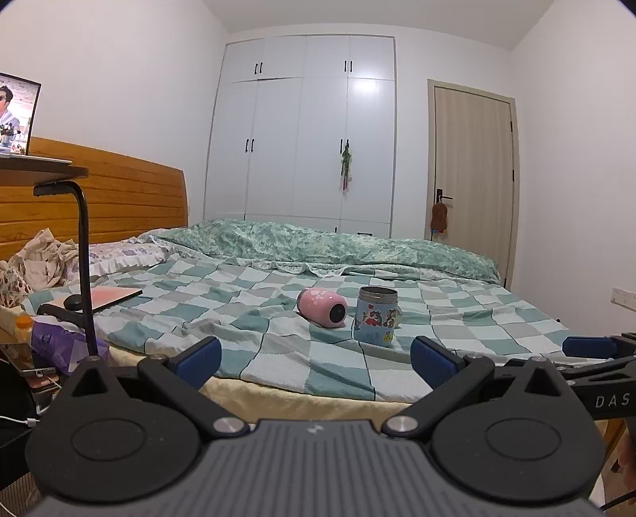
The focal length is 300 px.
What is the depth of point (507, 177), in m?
2.203
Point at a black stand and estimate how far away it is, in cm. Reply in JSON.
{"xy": [85, 254], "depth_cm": 34.0}
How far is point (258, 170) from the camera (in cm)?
251.9
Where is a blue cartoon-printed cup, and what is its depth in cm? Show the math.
Pixel: (375, 315)
Endpoints: (356, 312), (398, 318)
Span in the image = √((398 - 356)² + (318 - 312)²) = 42 px
Physical span ≈ 8.3 cm
Depth = focal length · physical span / span in the image = 300 · 8.3 / 42 = 59.3 cm
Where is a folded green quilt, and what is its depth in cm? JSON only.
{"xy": [338, 247], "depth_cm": 139.1}
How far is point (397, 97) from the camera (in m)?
2.254
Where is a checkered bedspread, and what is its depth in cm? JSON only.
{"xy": [278, 330], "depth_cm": 59.9}
